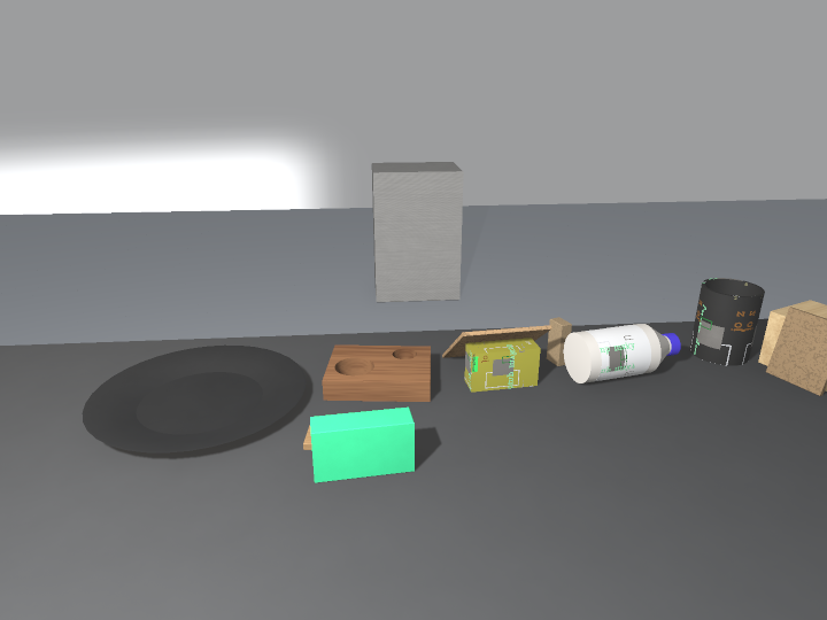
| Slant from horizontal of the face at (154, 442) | 14° |
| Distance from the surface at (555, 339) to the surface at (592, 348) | 7.8 cm |
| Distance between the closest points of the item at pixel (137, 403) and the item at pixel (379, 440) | 7.1 cm |
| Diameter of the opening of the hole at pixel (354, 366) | 5.0 cm |
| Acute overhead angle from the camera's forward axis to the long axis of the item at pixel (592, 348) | 73° |
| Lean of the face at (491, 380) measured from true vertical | 0° |
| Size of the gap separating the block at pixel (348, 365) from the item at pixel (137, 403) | 2.1 cm |
